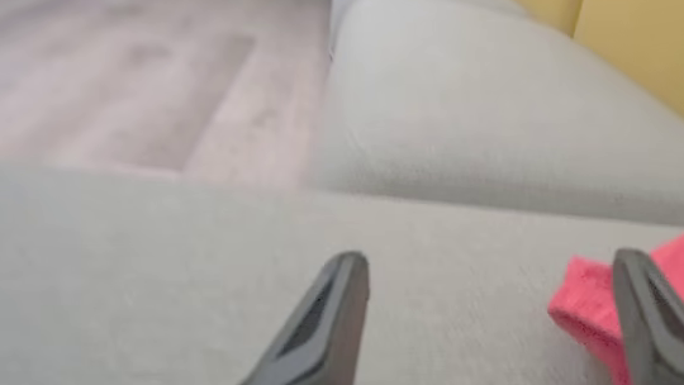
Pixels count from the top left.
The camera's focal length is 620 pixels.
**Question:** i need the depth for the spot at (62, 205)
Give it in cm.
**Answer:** 37.8 cm

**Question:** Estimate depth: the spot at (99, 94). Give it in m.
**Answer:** 1.619 m

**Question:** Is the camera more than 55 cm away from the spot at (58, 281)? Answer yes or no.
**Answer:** No

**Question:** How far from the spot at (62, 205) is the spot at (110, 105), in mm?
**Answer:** 1264 mm

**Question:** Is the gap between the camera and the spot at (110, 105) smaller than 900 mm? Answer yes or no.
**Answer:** No

